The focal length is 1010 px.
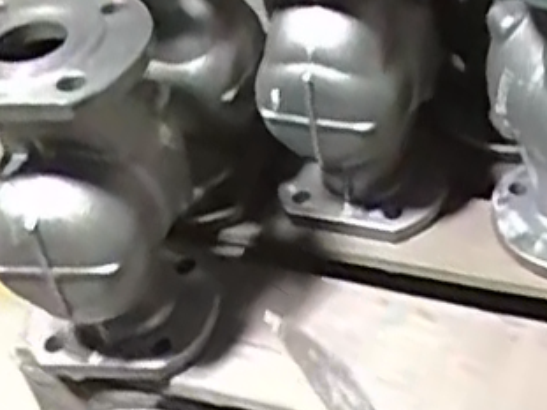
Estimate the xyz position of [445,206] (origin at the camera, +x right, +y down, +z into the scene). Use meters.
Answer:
(0.159, 0.002, 0.929)

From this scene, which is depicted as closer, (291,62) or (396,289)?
(291,62)

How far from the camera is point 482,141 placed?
937 millimetres

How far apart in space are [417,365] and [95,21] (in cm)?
34.9

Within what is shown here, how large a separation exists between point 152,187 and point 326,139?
0.500 feet

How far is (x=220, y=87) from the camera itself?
846mm

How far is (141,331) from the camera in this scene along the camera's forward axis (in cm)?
84.2

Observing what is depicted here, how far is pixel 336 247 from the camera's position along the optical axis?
90.9 centimetres

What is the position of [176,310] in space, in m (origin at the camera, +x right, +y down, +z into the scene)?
(-0.079, 0.087, 0.852)

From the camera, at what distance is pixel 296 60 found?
796mm

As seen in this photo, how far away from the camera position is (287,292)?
0.87 metres

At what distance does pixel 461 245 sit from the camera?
0.87 meters

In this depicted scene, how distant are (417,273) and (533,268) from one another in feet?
0.34

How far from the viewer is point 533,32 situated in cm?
73.5

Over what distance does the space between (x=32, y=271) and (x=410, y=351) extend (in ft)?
0.95

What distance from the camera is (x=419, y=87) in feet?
2.78

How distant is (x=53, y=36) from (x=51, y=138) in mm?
69

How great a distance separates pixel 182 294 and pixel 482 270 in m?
0.26

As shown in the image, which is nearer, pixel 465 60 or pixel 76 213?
pixel 76 213

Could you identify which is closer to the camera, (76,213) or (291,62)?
(76,213)

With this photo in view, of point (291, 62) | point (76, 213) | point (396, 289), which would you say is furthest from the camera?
point (396, 289)

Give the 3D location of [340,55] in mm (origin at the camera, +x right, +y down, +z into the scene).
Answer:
(51, -115, 779)

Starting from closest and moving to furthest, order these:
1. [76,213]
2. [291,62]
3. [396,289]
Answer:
[76,213] < [291,62] < [396,289]
